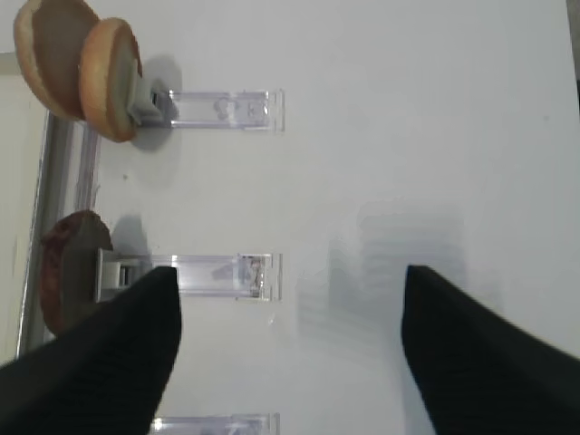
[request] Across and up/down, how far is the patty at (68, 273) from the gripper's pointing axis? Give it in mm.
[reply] left 146 millimetres; down 82 millimetres
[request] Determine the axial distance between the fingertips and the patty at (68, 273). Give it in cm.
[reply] about 15.2 centimetres
